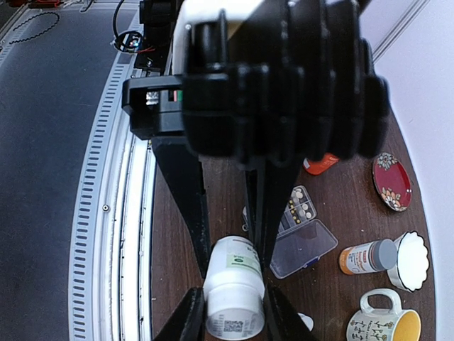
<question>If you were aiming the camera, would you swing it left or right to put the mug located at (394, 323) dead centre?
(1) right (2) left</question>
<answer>(1) right</answer>
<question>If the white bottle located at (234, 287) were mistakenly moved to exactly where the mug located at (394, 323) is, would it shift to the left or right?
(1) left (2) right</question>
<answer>(2) right</answer>
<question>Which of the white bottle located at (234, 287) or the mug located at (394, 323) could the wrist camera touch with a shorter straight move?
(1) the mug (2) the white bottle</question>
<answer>(2) the white bottle</answer>
